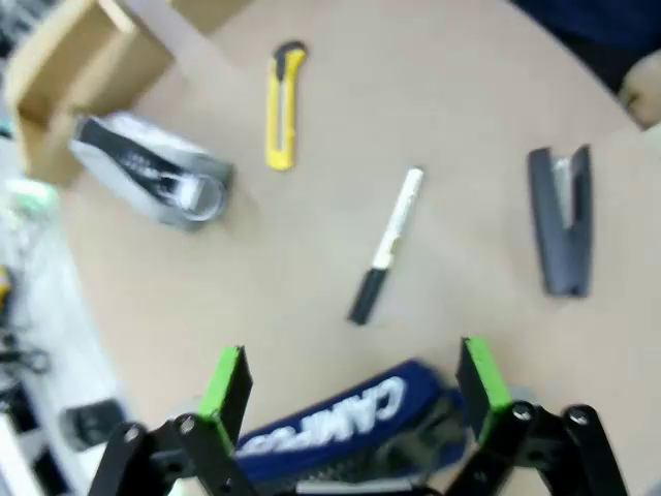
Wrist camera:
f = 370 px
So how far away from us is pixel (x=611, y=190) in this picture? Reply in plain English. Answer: Maybe 0.260 m.
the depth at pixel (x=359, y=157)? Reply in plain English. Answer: It's about 0.329 m away.
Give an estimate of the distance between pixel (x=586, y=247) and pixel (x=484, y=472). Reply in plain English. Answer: It's about 0.236 m.
